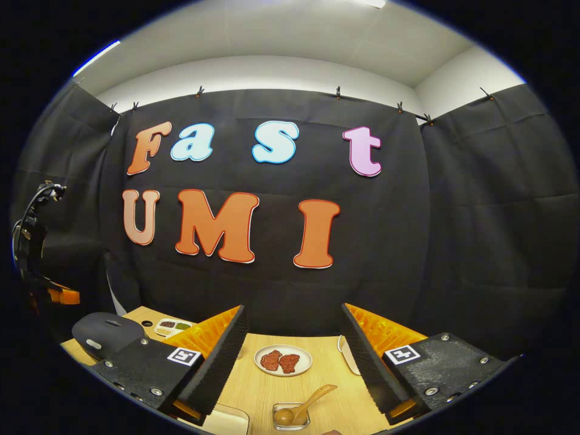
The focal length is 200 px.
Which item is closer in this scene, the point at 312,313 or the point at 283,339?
the point at 283,339

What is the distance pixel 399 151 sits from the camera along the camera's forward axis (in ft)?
2.579

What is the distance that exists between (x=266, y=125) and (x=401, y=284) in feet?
3.296

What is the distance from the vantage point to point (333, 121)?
77.6 cm

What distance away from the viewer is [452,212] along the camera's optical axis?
0.656m

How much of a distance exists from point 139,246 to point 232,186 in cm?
58.2

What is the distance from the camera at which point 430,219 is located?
30.88 inches

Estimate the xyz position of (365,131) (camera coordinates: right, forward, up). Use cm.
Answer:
(34.9, 77.7, 45.8)

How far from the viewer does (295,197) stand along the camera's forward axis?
0.744 metres

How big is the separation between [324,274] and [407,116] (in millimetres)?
1056

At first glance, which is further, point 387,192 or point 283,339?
point 387,192

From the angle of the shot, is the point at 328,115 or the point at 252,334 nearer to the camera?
the point at 252,334

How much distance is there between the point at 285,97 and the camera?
0.775 m

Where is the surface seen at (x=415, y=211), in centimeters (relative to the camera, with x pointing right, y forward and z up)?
(58.4, 76.6, 3.6)

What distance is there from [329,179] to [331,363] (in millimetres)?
791

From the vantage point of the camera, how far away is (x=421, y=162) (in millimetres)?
792

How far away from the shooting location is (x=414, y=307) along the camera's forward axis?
723 mm

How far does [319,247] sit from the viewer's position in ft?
2.417

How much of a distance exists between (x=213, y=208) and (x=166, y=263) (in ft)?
1.199

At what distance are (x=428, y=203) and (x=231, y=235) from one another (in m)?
0.918

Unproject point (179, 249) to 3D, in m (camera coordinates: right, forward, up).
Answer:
(-0.469, 0.721, -0.153)
